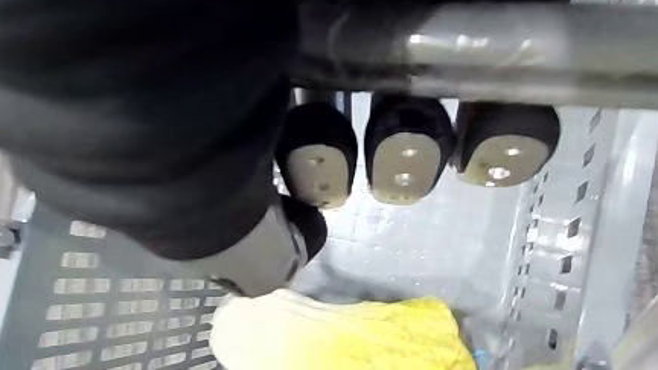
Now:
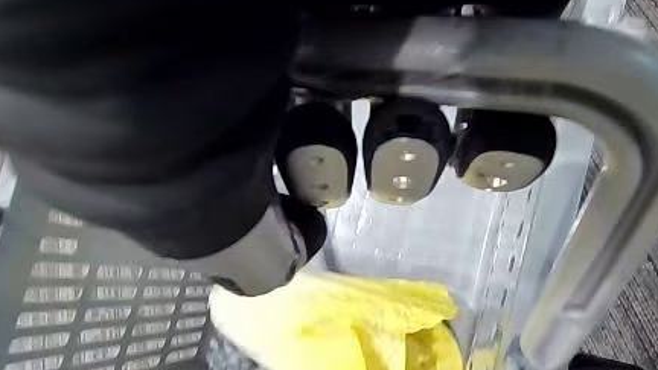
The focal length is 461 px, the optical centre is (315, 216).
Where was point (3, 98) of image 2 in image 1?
on the gripper
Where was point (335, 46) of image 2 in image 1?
on the gripper
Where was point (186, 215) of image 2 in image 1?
on the gripper
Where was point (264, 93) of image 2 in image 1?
on the gripper
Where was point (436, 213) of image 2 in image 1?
hidden
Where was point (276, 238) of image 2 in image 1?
on the gripper
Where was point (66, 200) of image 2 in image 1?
on the gripper
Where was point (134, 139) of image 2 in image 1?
on the gripper
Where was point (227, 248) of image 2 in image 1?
on the gripper
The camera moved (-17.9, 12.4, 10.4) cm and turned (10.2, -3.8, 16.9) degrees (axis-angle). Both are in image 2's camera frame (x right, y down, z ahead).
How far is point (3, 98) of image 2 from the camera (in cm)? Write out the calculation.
Same point in image 1: it moves with the camera, so can't triangulate
Depth by eye ≈ 4.9 cm
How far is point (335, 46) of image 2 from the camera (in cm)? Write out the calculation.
Same point in image 1: it moves with the camera, so can't triangulate
Depth by eye ≈ 6.4 cm
